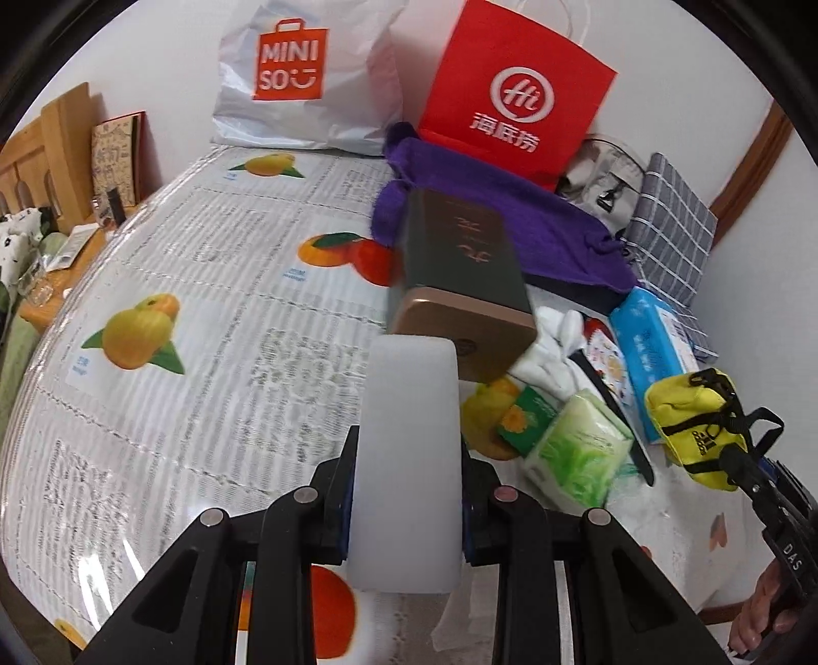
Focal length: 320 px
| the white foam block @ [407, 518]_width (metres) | 0.031 |
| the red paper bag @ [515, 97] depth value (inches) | 11.4 |
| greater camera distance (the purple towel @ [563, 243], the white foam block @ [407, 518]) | purple towel |
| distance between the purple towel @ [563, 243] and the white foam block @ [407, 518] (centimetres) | 40.4 |
